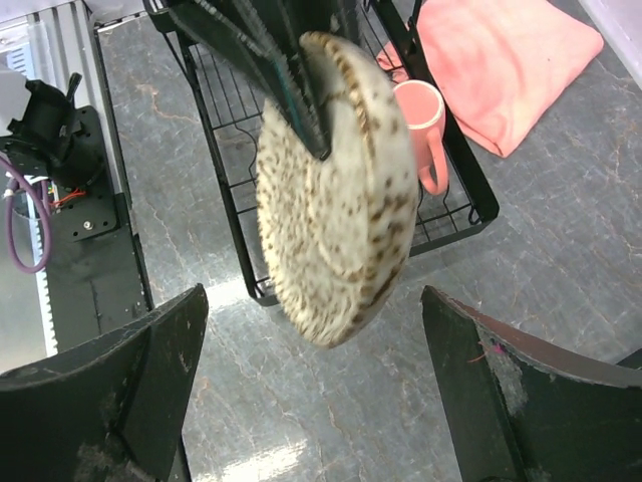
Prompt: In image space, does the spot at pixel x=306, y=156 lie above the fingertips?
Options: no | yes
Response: yes

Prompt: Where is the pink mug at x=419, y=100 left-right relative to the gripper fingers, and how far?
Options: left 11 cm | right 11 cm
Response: right 11 cm

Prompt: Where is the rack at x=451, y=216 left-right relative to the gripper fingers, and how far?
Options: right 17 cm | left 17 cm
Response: right 17 cm

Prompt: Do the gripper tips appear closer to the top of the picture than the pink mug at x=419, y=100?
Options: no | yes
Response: no

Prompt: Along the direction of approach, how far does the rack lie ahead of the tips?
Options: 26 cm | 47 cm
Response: 26 cm

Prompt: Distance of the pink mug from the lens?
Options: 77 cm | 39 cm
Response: 39 cm

